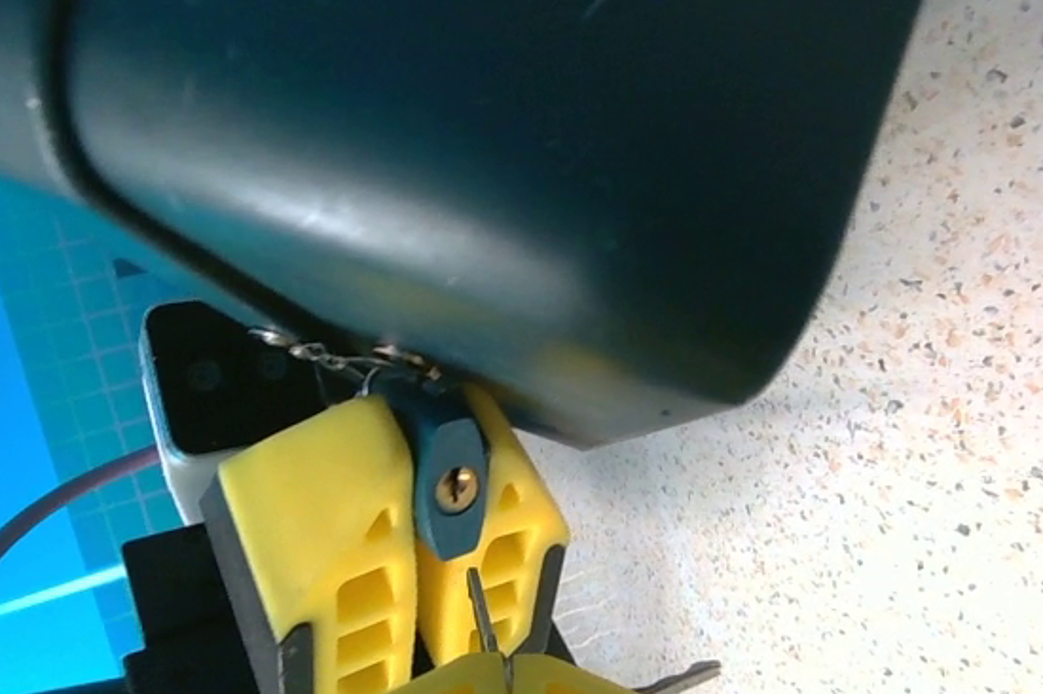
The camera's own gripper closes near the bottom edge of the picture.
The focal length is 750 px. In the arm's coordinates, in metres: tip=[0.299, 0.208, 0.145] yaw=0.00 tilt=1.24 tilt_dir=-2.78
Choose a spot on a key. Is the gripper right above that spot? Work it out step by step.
Key: at (482, 619)
Spot straight below the gripper: right of the picture
Error right in the picture ≈ -0.028 m
Error up in the picture ≈ -0.032 m
Picture right, in the arm's axes = (cos(yaw), sin(yaw)) = (cos(0.00), sin(0.00)) = (1.000, 0.000)
Picture up, in the arm's axes = (-sin(yaw), cos(yaw)) = (0.000, 1.000)
Move = error right × picture right + error up × picture up = -0.028 × (1.000, 0.000) + (-0.032) × (0.000, 1.000) = (-0.028, -0.032) m
New position = tip + move = (0.299, 0.208) + (-0.028, -0.032) = (0.271, 0.176) m
Length of the move = √((-0.028)² + (-0.032)²) = 0.043 m
Lined up (within 0.02 m)? 0.043 ≥ 0.02, so no
